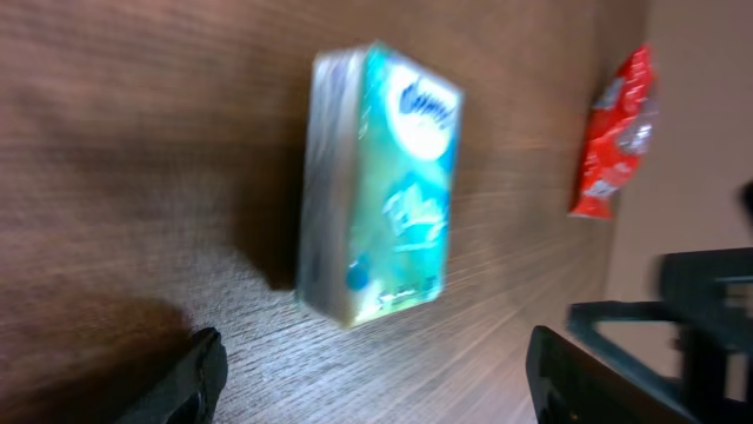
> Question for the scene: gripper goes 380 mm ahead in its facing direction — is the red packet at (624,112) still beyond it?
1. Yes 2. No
2
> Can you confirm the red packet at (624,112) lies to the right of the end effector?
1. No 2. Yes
2
